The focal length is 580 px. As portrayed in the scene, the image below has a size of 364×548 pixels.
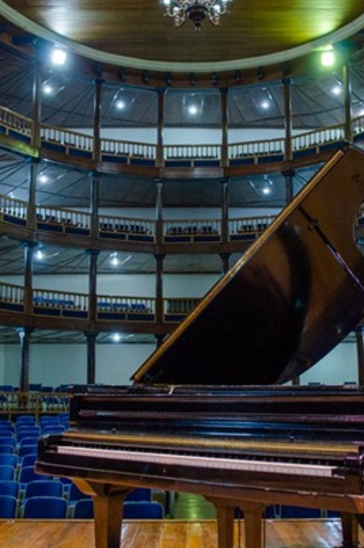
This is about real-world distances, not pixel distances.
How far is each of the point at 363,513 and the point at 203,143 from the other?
21199 mm

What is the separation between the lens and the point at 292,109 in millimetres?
20928

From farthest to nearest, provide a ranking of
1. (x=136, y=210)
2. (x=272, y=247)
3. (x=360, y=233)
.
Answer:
(x=136, y=210) > (x=360, y=233) > (x=272, y=247)

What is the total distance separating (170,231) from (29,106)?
667 cm

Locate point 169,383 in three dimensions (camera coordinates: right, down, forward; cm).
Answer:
(-8, 65, 342)

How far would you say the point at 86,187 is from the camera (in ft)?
68.8

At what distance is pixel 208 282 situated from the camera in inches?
821

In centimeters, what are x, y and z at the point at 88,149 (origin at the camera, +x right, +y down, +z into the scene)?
(-296, -397, 1890)

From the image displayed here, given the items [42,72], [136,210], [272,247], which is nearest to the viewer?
[272,247]

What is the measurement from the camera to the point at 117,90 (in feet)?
66.7

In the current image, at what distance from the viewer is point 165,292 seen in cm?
2105

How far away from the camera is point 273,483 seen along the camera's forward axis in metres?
2.10

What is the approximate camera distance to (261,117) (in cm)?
2176

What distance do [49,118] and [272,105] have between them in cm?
805

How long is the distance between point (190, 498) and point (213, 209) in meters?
14.8

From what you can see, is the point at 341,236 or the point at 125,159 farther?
the point at 125,159

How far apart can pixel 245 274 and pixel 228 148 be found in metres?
17.2

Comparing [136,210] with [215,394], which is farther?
[136,210]

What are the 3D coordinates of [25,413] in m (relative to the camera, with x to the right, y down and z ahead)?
(-4.01, 3.58, 14.91)

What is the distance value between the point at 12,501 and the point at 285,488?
357 cm

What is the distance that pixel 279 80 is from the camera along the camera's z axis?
18.6 meters

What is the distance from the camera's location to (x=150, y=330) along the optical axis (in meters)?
17.2

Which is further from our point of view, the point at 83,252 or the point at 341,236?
the point at 83,252
